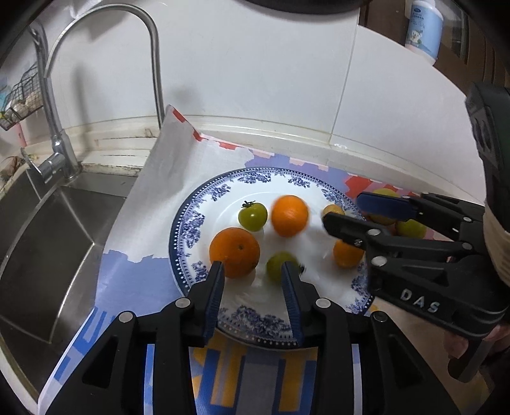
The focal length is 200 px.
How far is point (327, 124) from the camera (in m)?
0.256
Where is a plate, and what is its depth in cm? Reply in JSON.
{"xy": [186, 223], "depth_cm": 18.7}
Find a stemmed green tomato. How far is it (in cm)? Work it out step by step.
Position in the image: (252, 216)
Edge pixels: (241, 209), (265, 223)
Apparent size = √((265 − 241)² + (223 − 209)²) = 28 px
True size ≈ 2.8 cm
Depth = focal length × true size ÷ apparent size = 200 × 2.8 ÷ 28 = 20.0 cm
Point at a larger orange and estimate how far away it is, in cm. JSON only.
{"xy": [234, 252], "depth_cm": 14.4}
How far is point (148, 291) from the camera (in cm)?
14.9
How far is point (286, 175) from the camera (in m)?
0.259
